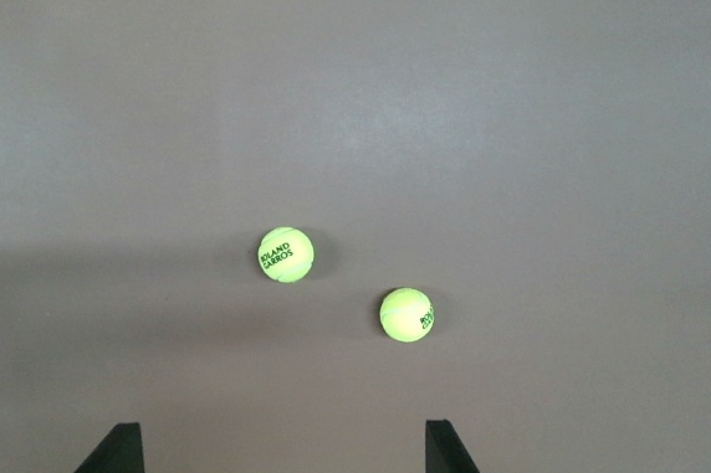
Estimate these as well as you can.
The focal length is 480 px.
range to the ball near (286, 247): 23.1in.
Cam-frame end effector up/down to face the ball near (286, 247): Up.
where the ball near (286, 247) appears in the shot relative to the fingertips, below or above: Above.
